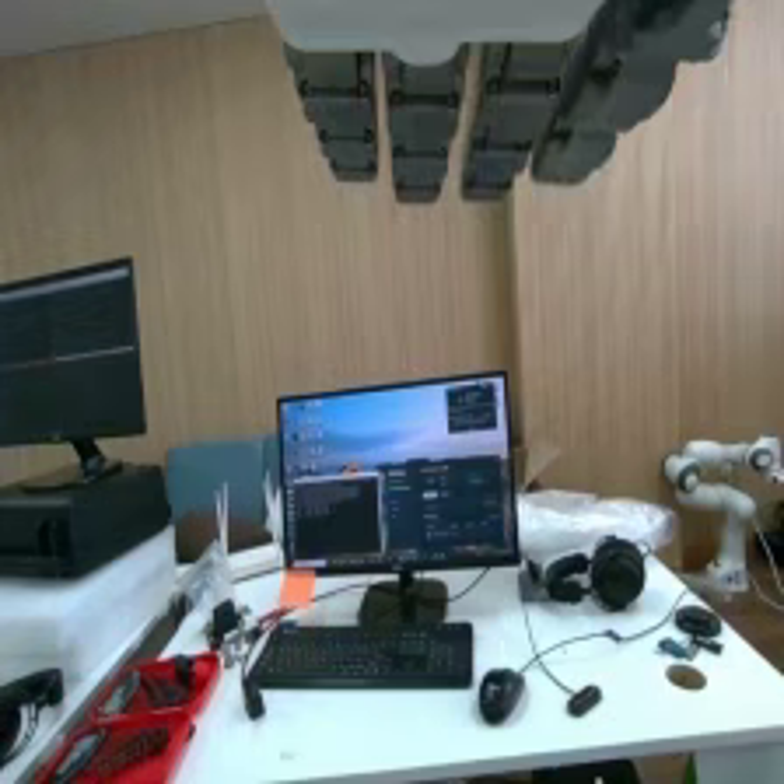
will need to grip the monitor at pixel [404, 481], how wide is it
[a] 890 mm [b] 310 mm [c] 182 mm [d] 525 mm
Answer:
[d]
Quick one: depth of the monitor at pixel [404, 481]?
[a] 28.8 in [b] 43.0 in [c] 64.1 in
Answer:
[b]
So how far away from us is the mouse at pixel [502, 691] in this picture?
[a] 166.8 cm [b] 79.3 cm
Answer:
[b]
